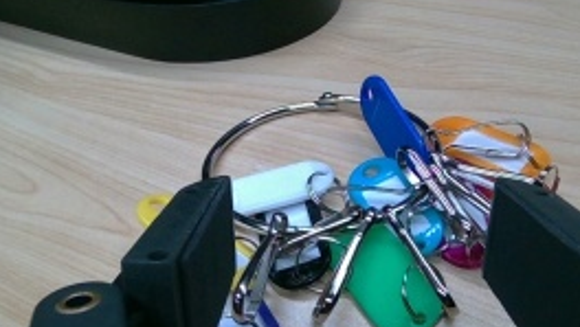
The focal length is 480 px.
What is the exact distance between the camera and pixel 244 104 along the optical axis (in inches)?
8.72

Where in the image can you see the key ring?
(297, 123)

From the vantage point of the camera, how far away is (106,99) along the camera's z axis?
9.14 inches

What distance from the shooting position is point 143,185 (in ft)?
0.611

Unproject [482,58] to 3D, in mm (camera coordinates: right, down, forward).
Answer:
(97, -53, 237)

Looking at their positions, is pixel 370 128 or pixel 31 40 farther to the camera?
pixel 31 40

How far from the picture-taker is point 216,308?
0.087m

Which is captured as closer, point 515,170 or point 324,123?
point 515,170

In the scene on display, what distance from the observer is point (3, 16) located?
0.298m

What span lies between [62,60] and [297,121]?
0.456ft

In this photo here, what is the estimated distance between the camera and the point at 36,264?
162 millimetres

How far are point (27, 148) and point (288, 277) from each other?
134 mm

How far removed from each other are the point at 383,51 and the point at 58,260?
17.6cm

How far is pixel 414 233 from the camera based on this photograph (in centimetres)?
14.7

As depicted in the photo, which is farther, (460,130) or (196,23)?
(196,23)

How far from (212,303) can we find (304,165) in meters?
0.093

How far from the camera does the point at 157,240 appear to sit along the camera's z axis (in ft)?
0.249

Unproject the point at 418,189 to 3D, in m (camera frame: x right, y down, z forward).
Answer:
(0.042, 0.009, 0.152)
